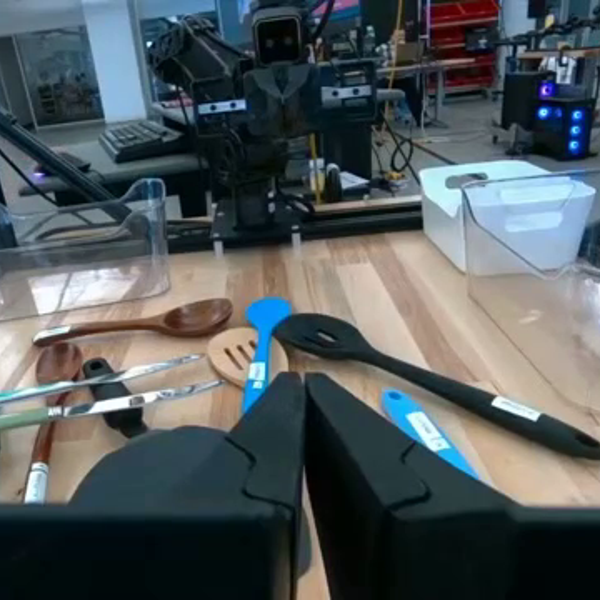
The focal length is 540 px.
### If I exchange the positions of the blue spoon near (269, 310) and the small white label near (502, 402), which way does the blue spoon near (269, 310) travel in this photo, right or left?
right

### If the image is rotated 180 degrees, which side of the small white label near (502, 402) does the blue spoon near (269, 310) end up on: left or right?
right

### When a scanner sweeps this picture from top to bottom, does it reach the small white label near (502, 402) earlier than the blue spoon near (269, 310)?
no

